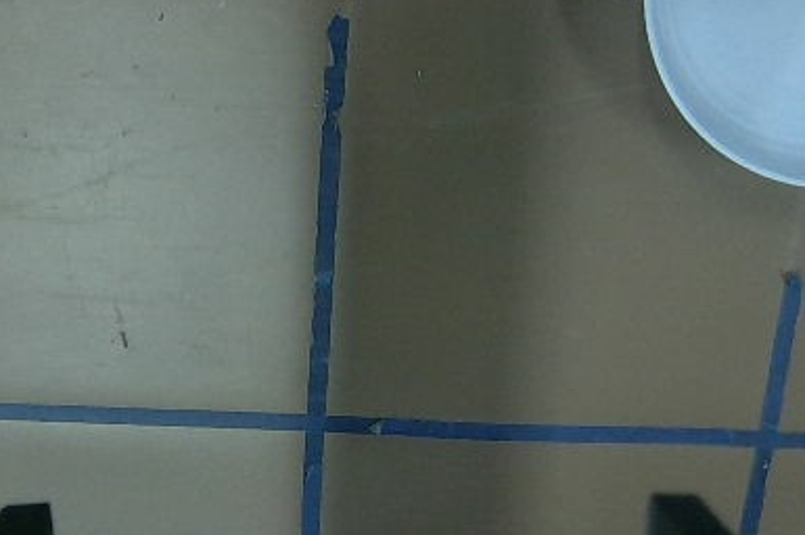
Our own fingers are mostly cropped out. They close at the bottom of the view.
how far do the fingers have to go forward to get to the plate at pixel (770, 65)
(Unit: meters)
0.312
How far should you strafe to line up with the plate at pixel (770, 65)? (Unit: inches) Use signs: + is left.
-9.0
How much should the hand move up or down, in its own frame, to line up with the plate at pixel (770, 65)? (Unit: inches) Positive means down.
-3.0
